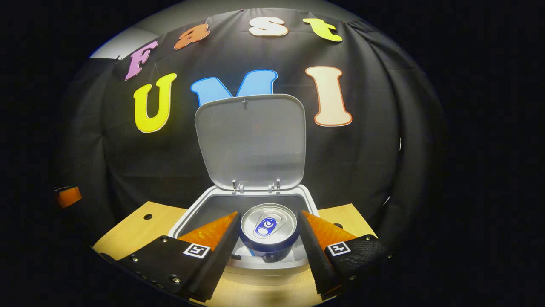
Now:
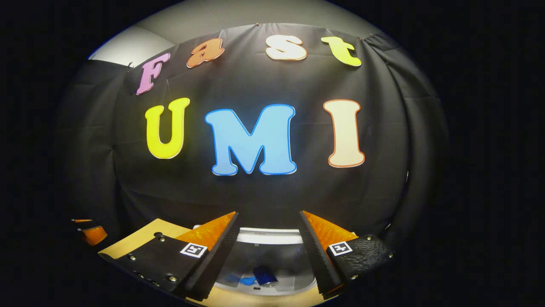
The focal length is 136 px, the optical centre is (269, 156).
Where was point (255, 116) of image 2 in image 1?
[239, 81]
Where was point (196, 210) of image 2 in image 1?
[185, 184]
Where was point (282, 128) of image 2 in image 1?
[265, 90]
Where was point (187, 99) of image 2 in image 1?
[174, 74]
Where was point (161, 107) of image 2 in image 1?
[148, 86]
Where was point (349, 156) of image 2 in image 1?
[336, 115]
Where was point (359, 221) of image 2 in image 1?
[356, 191]
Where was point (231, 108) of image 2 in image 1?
[216, 76]
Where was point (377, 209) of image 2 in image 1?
[372, 175]
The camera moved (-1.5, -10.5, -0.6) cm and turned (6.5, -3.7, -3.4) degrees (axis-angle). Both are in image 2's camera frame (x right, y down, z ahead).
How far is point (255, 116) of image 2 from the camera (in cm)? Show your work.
Same point in image 1: (239, 81)
Lens distortion: too large to triangulate
Depth ≈ 47.1 cm
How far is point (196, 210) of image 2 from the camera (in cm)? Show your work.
Same point in image 1: (185, 184)
Lens distortion: too large to triangulate
Depth ≈ 52.8 cm
